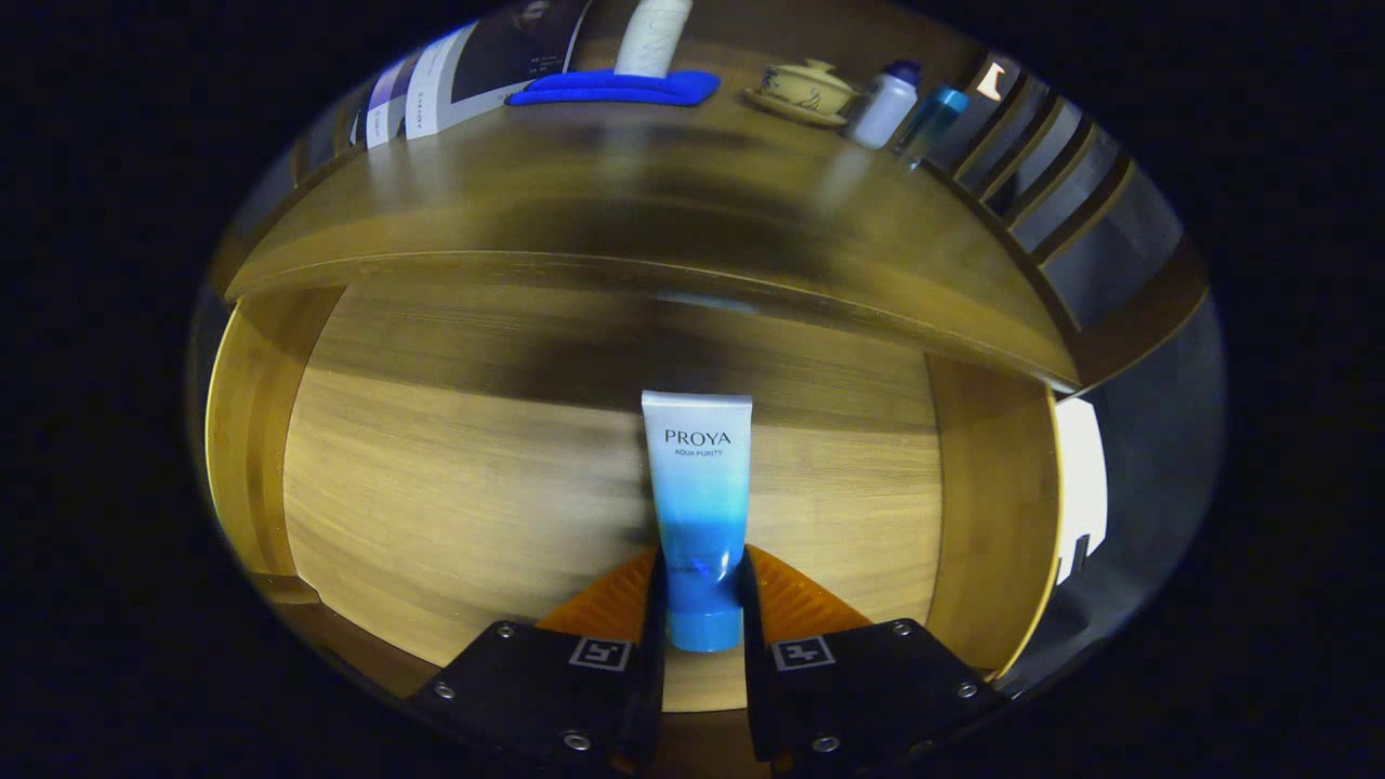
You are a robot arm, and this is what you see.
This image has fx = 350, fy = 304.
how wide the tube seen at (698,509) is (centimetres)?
Close to 3.3 centimetres.

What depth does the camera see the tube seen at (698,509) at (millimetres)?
119 millimetres or so.

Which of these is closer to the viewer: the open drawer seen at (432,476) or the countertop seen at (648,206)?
The countertop is nearer the lens.

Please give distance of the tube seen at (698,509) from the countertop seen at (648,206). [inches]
approx 4.6 inches

